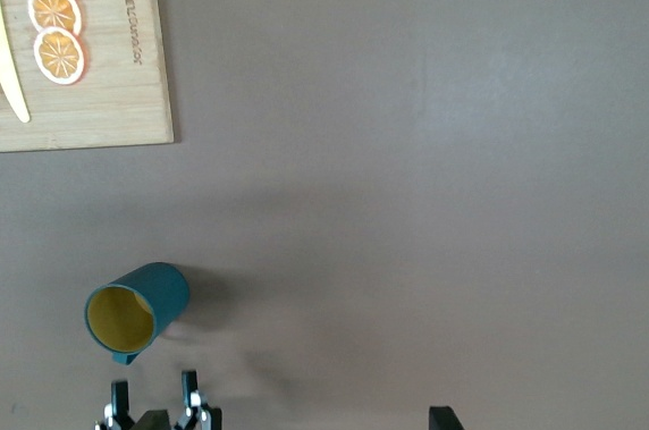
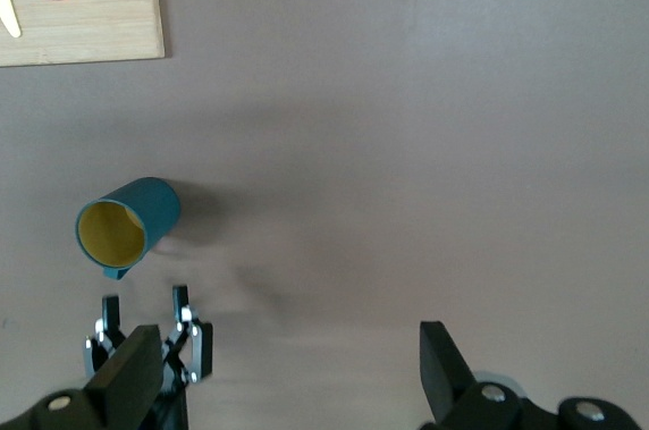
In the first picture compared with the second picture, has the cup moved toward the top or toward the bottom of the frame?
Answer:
Toward the bottom
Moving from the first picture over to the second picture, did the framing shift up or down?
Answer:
Down
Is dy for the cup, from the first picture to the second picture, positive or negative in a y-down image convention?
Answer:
Negative
